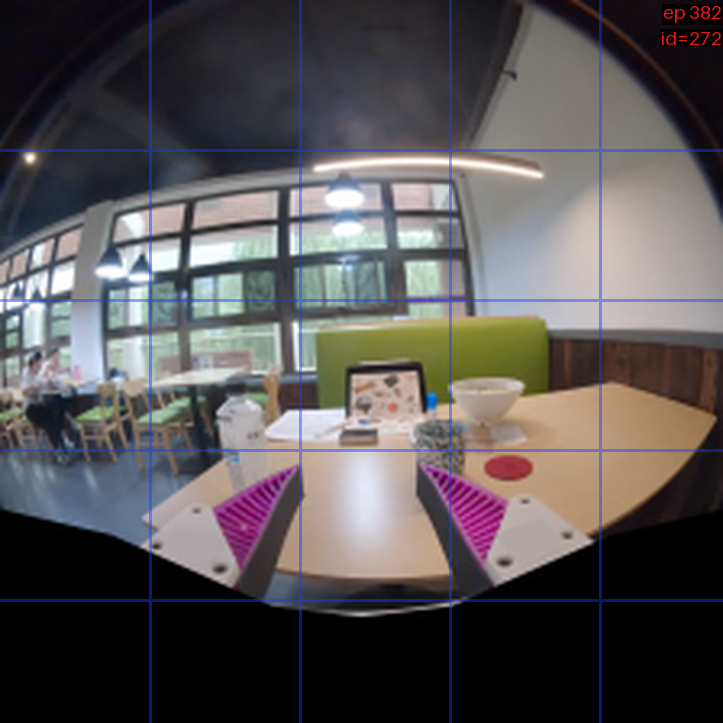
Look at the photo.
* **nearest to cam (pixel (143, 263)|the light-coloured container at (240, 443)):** the light-coloured container at (240, 443)
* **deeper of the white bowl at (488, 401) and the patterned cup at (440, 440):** the white bowl
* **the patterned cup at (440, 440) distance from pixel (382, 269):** 3235 millimeters
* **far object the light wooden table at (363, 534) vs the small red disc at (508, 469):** the small red disc
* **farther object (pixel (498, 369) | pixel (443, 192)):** pixel (443, 192)
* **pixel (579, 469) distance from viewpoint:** 347 millimeters
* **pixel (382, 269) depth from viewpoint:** 3386 millimeters
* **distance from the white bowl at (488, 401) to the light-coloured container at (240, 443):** 539 millimeters
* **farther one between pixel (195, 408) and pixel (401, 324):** pixel (195, 408)
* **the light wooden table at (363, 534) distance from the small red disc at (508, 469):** 279 millimeters
